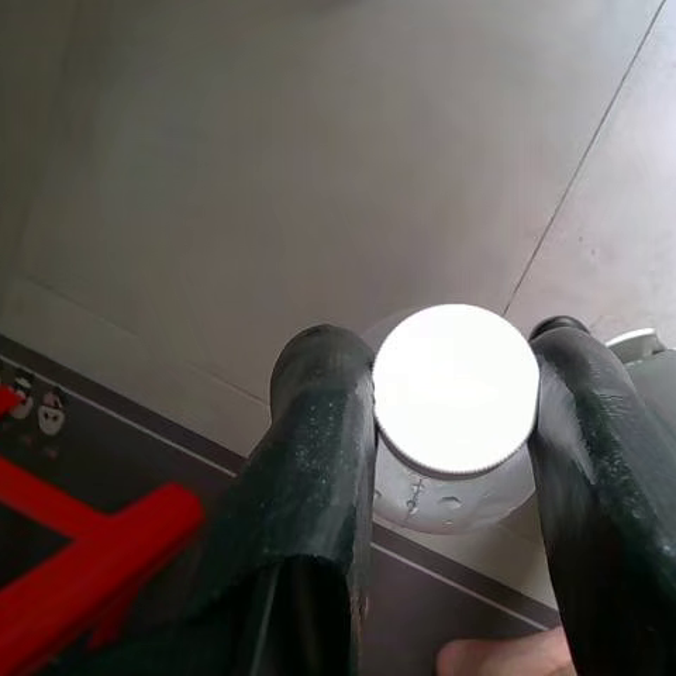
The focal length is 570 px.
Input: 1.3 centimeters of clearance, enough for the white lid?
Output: no
